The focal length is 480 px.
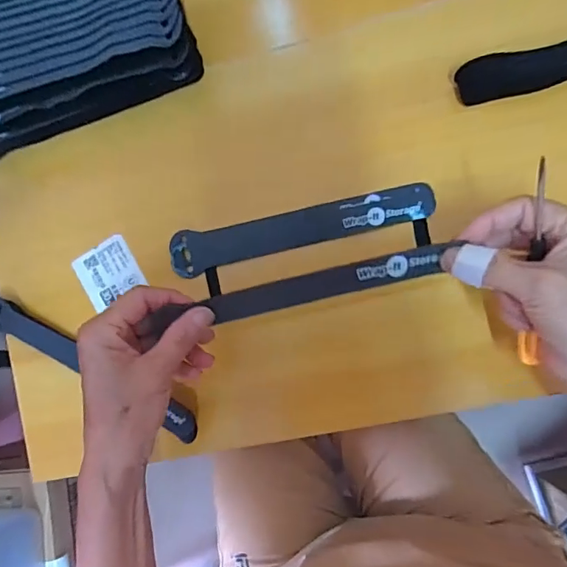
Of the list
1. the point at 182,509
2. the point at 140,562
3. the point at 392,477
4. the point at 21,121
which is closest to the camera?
the point at 140,562

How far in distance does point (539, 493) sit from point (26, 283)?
818mm

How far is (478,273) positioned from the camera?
0.286m

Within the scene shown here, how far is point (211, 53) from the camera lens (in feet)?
1.329

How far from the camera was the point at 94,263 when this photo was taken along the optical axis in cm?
38.7

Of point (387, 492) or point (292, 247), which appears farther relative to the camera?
point (387, 492)

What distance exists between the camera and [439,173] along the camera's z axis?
0.374 m

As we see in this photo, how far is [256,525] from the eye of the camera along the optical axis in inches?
16.81

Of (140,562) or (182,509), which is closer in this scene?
(140,562)

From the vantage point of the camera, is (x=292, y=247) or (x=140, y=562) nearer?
(x=140, y=562)

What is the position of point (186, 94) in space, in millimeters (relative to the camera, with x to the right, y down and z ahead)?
(-80, -147, 403)

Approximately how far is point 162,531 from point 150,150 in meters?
0.711

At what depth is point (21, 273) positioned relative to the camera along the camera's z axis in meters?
0.386

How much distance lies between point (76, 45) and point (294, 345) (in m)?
0.272

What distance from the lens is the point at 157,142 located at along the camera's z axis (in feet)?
1.325

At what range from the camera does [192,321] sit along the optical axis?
0.966 ft

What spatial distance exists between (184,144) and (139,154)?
0.038 meters

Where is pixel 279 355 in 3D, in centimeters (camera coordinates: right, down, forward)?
(-0.4, 6.2, 39.3)

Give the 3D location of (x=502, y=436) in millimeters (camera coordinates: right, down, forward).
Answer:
(384, 276, 842)

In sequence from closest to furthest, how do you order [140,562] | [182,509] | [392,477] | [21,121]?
[140,562], [21,121], [392,477], [182,509]

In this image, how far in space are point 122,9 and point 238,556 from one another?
46.0 centimetres

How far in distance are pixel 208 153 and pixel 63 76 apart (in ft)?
0.381

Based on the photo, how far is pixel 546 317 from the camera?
266mm
